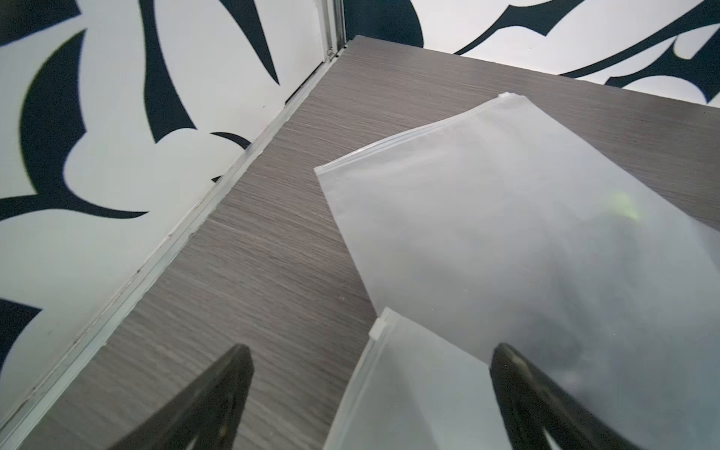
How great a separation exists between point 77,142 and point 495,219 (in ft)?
1.092

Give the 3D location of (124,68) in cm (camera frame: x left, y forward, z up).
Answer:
(19.7, 20.4, 11.2)

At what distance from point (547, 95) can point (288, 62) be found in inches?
13.99

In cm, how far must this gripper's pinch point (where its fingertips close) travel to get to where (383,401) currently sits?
7.7

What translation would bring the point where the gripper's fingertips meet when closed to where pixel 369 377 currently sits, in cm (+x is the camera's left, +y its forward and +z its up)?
(-0.2, 6.1, -4.3)

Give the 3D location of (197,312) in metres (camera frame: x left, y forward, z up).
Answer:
(0.121, 0.179, -0.064)

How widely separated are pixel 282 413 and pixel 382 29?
0.472 meters

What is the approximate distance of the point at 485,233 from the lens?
0.674 ft

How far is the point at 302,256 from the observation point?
0.657 feet

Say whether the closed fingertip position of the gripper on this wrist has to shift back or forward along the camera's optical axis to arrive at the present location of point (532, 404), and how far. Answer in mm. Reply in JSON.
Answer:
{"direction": "back", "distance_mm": 22}

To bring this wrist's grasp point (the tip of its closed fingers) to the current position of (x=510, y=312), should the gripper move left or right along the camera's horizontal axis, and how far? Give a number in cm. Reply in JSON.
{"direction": "right", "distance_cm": 9.9}

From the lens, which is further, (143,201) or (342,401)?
(143,201)

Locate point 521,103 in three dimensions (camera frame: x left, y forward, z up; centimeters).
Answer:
(-18.5, 30.2, 12.6)

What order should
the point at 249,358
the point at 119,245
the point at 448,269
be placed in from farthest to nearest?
the point at 119,245 → the point at 448,269 → the point at 249,358

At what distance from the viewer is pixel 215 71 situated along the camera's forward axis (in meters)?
0.277

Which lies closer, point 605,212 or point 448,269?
point 448,269

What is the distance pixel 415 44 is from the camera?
402 millimetres

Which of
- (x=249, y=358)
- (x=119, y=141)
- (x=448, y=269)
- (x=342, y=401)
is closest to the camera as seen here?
(x=249, y=358)

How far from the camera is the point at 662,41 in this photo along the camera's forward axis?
300mm

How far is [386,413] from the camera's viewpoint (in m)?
0.147

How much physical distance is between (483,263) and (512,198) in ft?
0.229

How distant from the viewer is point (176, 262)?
0.655 ft

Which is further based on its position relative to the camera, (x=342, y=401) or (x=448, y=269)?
(x=448, y=269)

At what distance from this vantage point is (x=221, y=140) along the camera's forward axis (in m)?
0.307

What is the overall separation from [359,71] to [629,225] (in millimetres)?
326

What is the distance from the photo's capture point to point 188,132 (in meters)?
0.267

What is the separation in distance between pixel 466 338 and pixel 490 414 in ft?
0.127
